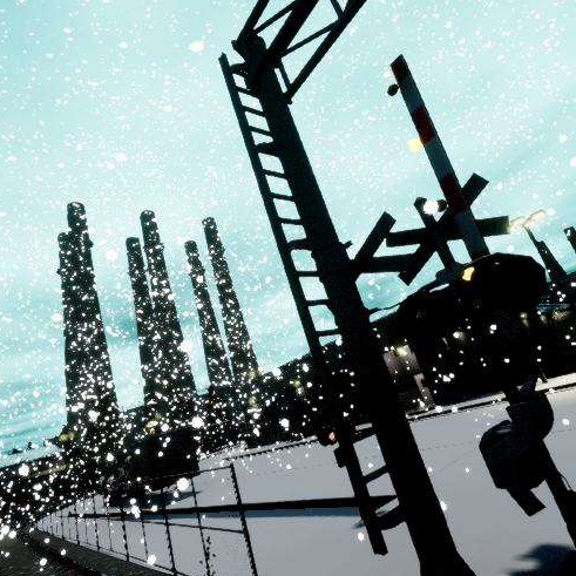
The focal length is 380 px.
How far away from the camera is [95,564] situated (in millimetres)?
11847

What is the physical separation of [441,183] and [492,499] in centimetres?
630

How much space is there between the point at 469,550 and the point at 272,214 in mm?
5931

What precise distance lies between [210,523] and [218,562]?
21.3ft

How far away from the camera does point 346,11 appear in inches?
219

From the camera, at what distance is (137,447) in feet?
73.8

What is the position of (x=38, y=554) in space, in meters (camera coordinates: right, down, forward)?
(-11.36, 12.08, 16.90)

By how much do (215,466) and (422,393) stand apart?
23975 mm

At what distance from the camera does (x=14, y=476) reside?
59.6 metres

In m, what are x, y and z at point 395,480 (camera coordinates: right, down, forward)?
(1.25, 2.25, 4.49)

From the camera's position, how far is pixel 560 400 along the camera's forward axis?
18.2m

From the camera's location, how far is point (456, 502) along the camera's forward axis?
8.02 metres

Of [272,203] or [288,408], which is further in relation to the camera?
[288,408]

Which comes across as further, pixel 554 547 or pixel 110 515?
pixel 110 515

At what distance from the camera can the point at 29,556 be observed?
17.0m

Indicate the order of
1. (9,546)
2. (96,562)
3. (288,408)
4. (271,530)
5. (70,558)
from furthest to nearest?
(288,408)
(9,546)
(70,558)
(96,562)
(271,530)

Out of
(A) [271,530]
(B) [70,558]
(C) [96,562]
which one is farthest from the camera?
(B) [70,558]

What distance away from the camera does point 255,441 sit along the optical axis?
158 ft

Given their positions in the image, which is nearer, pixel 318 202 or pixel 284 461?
pixel 318 202

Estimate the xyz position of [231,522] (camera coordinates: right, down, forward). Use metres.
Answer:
(-2.13, 8.77, 14.17)

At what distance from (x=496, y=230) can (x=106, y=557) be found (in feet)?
50.6

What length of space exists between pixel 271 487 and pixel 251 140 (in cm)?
1493

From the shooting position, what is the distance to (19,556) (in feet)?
58.7
